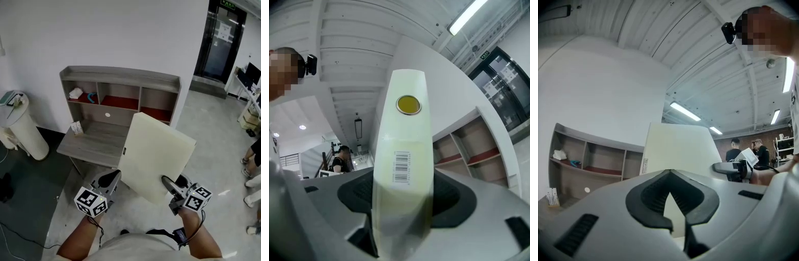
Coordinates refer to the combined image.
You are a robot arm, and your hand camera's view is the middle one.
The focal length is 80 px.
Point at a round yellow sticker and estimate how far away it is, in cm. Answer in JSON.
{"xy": [408, 104], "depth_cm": 10.0}
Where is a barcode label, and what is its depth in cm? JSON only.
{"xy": [402, 167], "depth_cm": 7.4}
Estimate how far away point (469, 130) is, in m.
0.557
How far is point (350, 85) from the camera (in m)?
1.188
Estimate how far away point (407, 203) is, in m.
0.061
